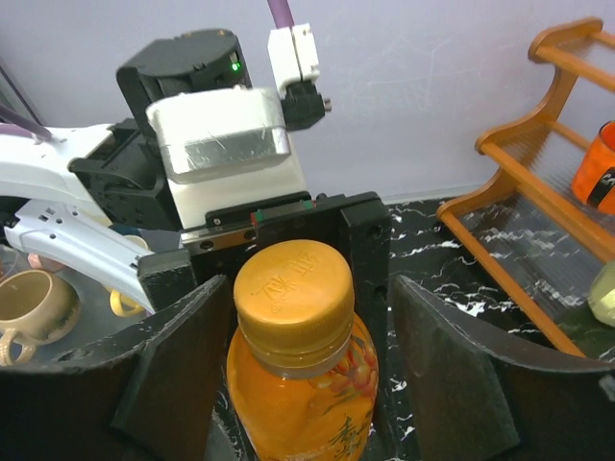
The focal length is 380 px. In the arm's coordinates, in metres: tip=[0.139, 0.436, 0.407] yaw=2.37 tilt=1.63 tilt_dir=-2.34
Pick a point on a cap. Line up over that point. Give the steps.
Cap: pixel (293, 293)
Spot straight below the gripper: (306, 283)
Error right in the picture ≈ -0.002 m
Error up in the picture ≈ -0.023 m
Picture right, in the arm's axes = (cos(yaw), sin(yaw)) = (cos(2.37), sin(2.37)) = (-0.717, 0.697)
Picture up, in the arm's axes = (-sin(yaw), cos(yaw)) = (-0.697, -0.717)
Move = error right × picture right + error up × picture up = -0.002 × (-0.717, 0.697) + (-0.023) × (-0.697, -0.717) = (0.017, 0.015) m
New position = tip + move = (0.139, 0.436) + (0.017, 0.015) = (0.156, 0.451) m
Distance to move = √(0.017² + 0.015²) = 0.023 m
Lined up before moving (within 0.02 m)? 0.023 ≥ 0.02, so no
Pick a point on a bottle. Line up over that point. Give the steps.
Bottle: pixel (302, 364)
Spot straight below the gripper: (306, 283)
Error right in the picture ≈ -0.001 m
Error up in the picture ≈ -0.037 m
Picture right, in the arm's axes = (cos(yaw), sin(yaw)) = (cos(2.37), sin(2.37)) = (-0.717, 0.697)
Picture up, in the arm's axes = (-sin(yaw), cos(yaw)) = (-0.697, -0.717)
Move = error right × picture right + error up × picture up = -0.001 × (-0.717, 0.697) + (-0.037) × (-0.697, -0.717) = (0.027, 0.026) m
New position = tip + move = (0.139, 0.436) + (0.027, 0.026) = (0.166, 0.462) m
Distance to move = √(0.027² + 0.026²) = 0.037 m
Lined up before moving (within 0.02 m)? 0.037 ≥ 0.02, so no
